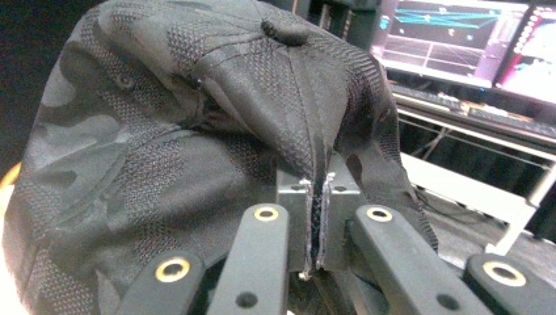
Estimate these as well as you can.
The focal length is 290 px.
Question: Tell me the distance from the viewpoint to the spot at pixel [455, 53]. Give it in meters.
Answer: approximately 1.32 m

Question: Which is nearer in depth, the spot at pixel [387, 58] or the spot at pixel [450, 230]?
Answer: the spot at pixel [387, 58]

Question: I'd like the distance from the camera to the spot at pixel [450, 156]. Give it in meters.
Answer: approximately 1.74 m

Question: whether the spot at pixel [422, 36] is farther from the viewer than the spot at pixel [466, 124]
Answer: yes

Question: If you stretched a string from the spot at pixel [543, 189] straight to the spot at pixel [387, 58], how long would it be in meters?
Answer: approximately 0.95 m

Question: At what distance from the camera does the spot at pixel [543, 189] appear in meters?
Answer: approximately 1.31 m

